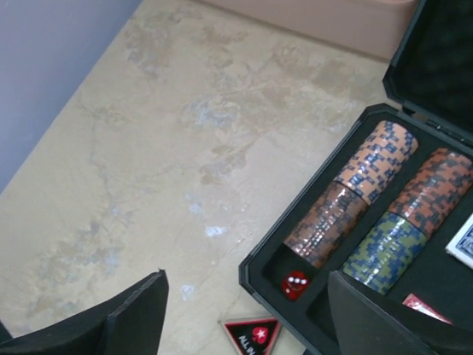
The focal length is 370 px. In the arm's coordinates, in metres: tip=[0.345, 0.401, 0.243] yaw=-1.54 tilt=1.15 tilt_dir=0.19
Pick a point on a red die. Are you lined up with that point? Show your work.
Red die: pixel (296, 282)
Going straight down, the gripper lands at: (327, 310)
Gap right in the picture ~ -0.018 m
Gap up in the picture ~ 0.021 m
Picture right, in the arm's axes = (cos(yaw), sin(yaw)) = (cos(-1.54), sin(-1.54)) = (0.031, -1.000)
Picture up, in the arm's axes = (-sin(yaw), cos(yaw)) = (1.000, 0.031)
Move = gap right * picture right + gap up * picture up = -0.018 * (0.031, -1.000) + 0.021 * (1.000, 0.031) = (0.020, 0.019) m
Target = tip + move = (0.345, 0.401) + (0.020, 0.019) = (0.365, 0.420) m
Length of the move = sqrt(0.020**2 + 0.019**2) = 0.028 m
Lined up (within 0.02 m)? 0.028 >= 0.02, so no
